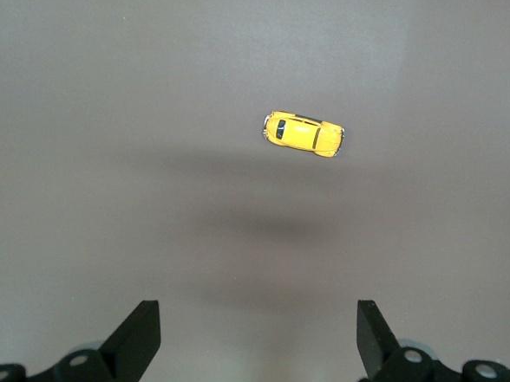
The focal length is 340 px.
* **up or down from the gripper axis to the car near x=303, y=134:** up
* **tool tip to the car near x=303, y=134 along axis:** 11.7 in
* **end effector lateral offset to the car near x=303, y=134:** 1.6 in right
